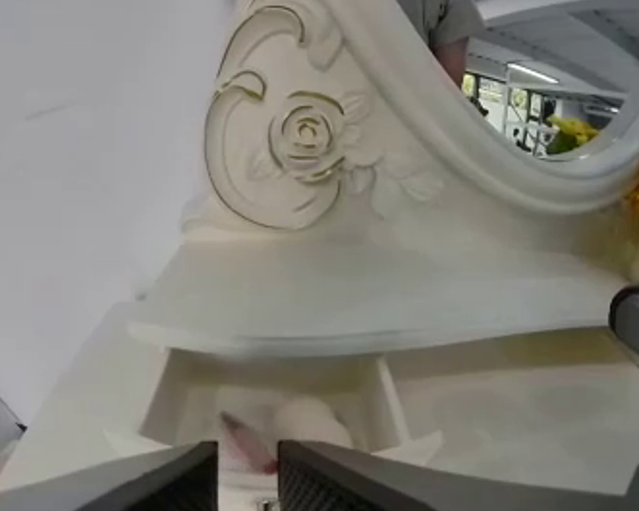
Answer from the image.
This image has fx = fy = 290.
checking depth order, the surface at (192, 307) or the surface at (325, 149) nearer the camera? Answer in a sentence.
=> The surface at (192, 307) is the nearer one.
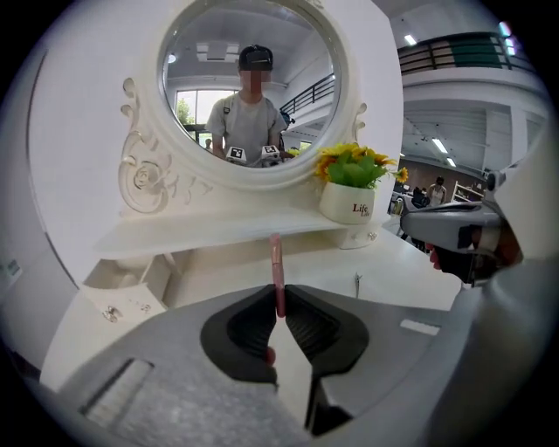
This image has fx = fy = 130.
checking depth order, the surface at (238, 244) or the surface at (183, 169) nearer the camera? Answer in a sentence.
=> The surface at (183, 169) is the nearer one.
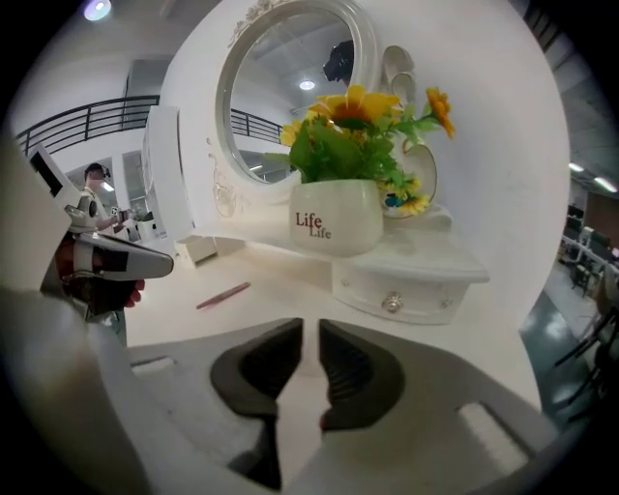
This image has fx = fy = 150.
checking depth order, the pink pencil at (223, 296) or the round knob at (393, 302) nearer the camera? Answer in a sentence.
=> The round knob is the nearer one.
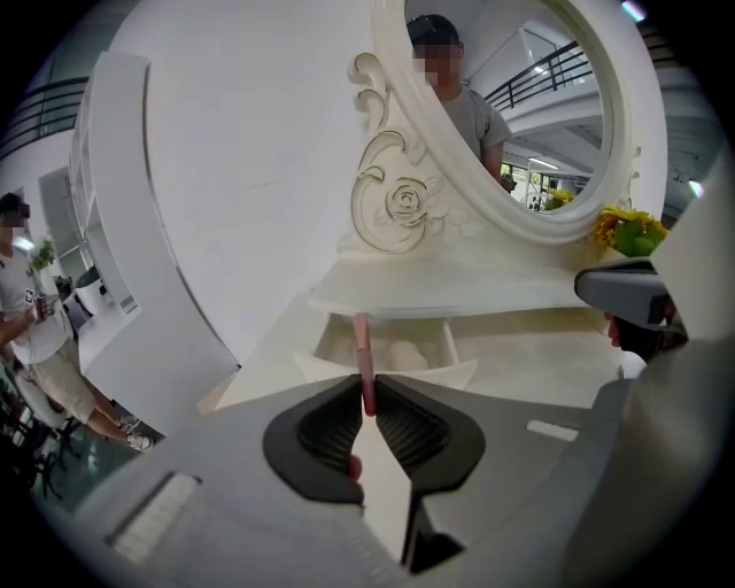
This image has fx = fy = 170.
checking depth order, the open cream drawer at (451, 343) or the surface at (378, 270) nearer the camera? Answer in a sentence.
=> The open cream drawer at (451, 343) is the nearer one.
